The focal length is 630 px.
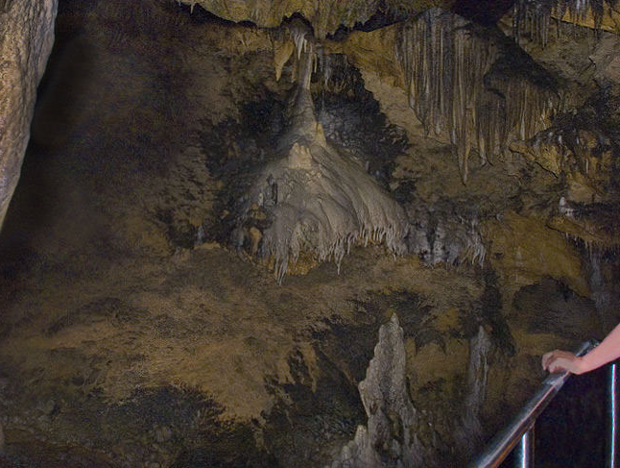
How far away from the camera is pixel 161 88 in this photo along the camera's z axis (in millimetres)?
4886

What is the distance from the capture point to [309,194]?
15.8 feet

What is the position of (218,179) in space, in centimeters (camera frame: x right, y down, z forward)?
(-76, -46, 513)

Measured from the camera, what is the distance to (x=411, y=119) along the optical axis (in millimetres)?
5144

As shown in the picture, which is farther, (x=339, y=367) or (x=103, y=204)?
(x=339, y=367)

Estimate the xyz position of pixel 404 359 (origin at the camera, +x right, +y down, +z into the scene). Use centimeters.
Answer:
(88, 118, 598)

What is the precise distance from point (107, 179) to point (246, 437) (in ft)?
8.93

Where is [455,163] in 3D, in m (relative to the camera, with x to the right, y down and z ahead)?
(1.21, -0.59, 5.32)

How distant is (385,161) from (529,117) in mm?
1176

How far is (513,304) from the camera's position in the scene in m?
6.12

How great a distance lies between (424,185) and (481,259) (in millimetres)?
897

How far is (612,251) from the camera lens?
570 cm

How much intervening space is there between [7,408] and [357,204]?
332 cm

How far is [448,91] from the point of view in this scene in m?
4.79

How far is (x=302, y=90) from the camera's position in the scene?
5.07 m

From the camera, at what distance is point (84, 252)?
16.2 ft

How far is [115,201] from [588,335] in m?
4.49

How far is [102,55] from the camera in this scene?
180 inches

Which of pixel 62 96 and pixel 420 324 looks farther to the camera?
pixel 420 324

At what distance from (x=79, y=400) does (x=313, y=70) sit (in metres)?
3.45

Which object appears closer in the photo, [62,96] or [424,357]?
[62,96]
